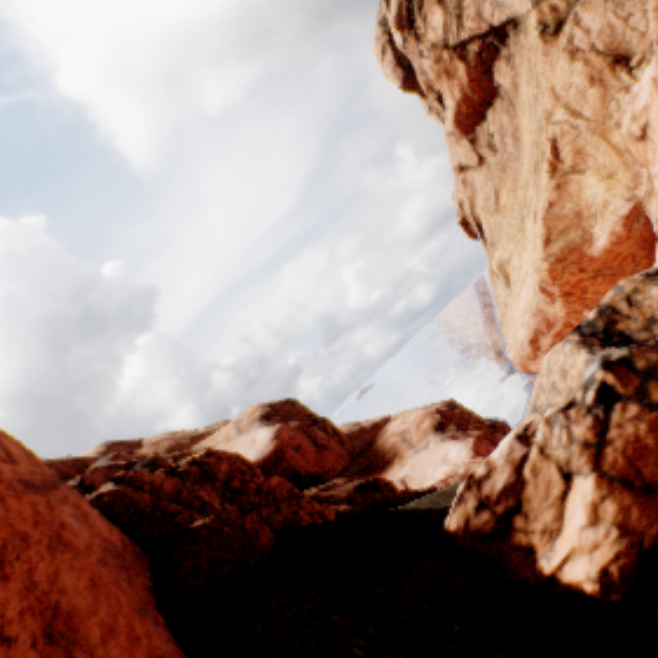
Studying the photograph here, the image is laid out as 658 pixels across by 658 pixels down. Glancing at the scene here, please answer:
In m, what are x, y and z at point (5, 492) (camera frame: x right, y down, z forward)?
(-2.94, 1.53, 7.73)

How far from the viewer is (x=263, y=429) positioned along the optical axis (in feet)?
183

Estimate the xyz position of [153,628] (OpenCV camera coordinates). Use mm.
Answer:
(-1619, 2902, 7729)

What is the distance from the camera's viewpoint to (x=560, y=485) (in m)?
8.54

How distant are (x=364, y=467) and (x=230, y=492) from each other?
41460 millimetres

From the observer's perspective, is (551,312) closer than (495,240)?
Yes

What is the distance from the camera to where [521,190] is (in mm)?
31758

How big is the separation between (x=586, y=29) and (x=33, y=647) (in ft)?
87.5

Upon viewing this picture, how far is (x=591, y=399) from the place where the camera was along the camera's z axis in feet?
28.8

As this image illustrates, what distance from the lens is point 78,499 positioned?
9026 mm

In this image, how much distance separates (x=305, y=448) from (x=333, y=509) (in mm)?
43853

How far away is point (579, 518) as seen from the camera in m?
7.98

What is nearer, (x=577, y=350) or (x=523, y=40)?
(x=577, y=350)

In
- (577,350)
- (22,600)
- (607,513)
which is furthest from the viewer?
(577,350)

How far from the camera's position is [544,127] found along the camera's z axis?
27.9 metres

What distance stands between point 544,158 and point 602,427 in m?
21.5

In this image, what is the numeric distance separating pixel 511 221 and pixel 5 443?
27499 mm

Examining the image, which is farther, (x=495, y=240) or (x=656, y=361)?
(x=495, y=240)

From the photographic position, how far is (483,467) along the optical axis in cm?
929

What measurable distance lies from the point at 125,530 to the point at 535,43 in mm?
25243

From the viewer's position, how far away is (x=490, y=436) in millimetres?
48018

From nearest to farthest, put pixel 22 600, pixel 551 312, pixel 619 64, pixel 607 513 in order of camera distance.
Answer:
pixel 22 600
pixel 607 513
pixel 619 64
pixel 551 312

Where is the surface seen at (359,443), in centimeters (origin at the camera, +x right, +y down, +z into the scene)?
(305, 975, 6460)
